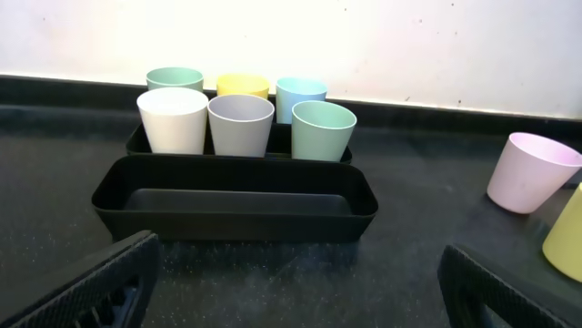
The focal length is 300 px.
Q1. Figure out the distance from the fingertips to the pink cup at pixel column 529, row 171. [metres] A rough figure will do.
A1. 0.39 m

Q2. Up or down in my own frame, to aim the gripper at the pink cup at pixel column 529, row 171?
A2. down

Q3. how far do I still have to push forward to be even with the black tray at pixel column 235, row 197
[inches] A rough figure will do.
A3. 8 in

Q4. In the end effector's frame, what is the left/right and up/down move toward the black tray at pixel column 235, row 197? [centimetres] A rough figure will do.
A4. left by 7 cm, down by 11 cm

